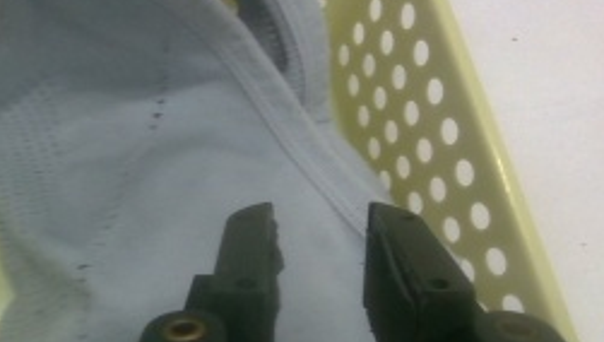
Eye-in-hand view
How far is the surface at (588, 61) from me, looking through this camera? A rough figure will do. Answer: 31 centimetres
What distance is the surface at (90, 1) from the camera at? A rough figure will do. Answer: 15 centimetres
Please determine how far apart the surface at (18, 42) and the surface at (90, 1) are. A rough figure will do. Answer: 4 centimetres
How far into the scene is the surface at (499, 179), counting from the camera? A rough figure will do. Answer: 16 centimetres
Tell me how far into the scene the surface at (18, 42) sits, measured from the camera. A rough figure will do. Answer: 16 centimetres
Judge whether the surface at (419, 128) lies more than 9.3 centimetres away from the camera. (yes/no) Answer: yes
